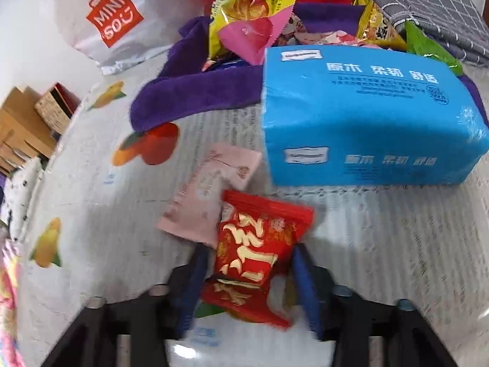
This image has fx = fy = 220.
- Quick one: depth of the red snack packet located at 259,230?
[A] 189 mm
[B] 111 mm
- B
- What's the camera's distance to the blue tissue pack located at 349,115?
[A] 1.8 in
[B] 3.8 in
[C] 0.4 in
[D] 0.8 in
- B
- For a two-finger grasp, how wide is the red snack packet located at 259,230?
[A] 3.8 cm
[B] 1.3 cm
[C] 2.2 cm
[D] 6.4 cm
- A
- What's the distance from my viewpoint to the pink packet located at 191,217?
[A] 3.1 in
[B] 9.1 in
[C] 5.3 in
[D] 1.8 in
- C
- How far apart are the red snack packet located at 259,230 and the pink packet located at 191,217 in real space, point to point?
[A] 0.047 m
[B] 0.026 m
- A
